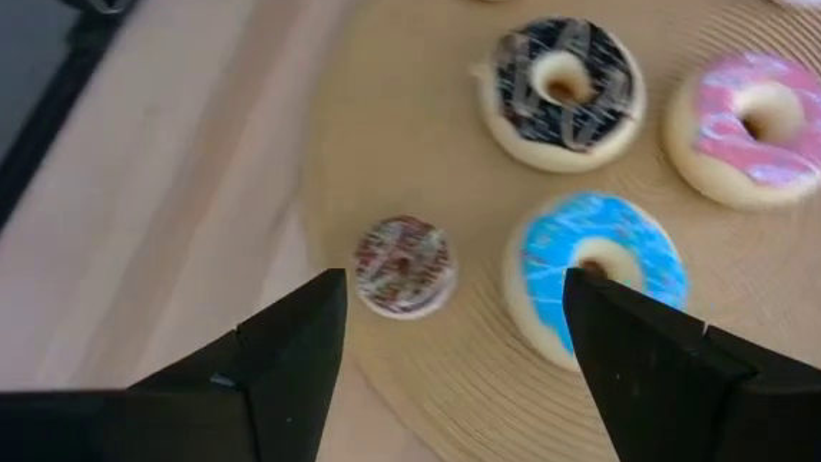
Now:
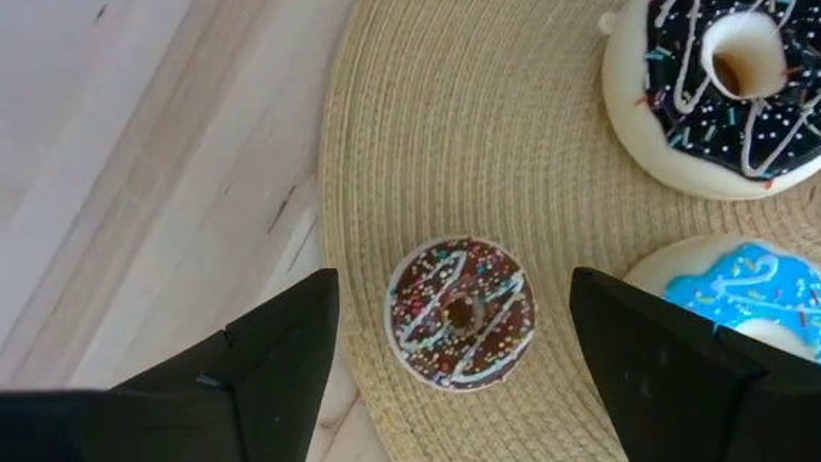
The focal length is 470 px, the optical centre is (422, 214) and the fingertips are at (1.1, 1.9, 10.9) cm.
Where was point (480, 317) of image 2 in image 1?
[415, 264]
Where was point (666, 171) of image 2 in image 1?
[525, 154]
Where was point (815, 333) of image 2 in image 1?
[630, 240]
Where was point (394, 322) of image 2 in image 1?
[357, 272]
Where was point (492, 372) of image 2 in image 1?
[426, 297]
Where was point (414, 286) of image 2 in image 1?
[368, 247]
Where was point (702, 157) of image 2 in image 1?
[542, 141]
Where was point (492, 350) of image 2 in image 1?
[423, 282]
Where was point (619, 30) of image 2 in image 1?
[481, 73]
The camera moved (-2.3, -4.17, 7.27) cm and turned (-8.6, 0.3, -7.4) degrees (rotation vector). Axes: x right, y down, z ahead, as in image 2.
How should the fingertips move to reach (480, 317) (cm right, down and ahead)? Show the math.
Match in image 1: (415, 264)
Lens distortion: small
Corrected for the turn = (415, 264) rotated by (8.6, -0.3, 7.4) degrees = (411, 192)
Parallax in y = 192 - 317 = -125 px
Pixels from centre = 192 - 214 = -22 px
Depth = (focal length · move down - pixels from centre · move ahead) / parallax = (470 · (-4.17) - (-22) · 7.27) / (-125) = (-1959.9 - (-159.94)) / (-125) = -1799.96 / (-125) = 14.4 cm
Right of the camera = (x - centre x) · depth / focal length = (480 - 422) · 14.4 / 470 = 1.8 cm
Down from the camera = (y - centre y) · depth / focal length = (317 - 214) · 14.4 / 470 = 3.2 cm
From the fingertips = (right, down, depth) - fingertips = (1.8, 3.2, 14.4) - (1.1, 1.9, 10.9) = (0.7, 1.3, 3.5) cm
Would the fingertips close on that exact spot? no
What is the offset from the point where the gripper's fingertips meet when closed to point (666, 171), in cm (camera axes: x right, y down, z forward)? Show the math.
Match in image 1: (525, 154)
Lens distortion: small
Corrected for the turn = (525, 154) rotated by (8.6, -0.3, 7.4) degrees = (537, 95)
Parallax in x = 537 - 666 = -129 px
Pixels from centre = 537 - 422 = 115 px
Depth = (focal length · move right - pixels from centre · move ahead) / parallax = (470 · (-2.3) - 115 · 7.27) / (-129) = (-1081 - 836.05) / (-129) = -1917.05 / (-129) = 14.9 cm
Right of the camera = (x - centre x) · depth / focal length = (666 - 422) · 14.9 / 470 = 7.7 cm
Down from the camera = (y - centre y) · depth / focal length = (171 - 214) · 14.9 / 470 = -1.4 cm
From the fingertips = (right, down, depth) - fingertips = (7.7, -1.4, 14.9) - (1.1, 1.9, 10.9) = (6.6, -3.3, 4.0) cm
Would the fingertips close on that exact spot? no
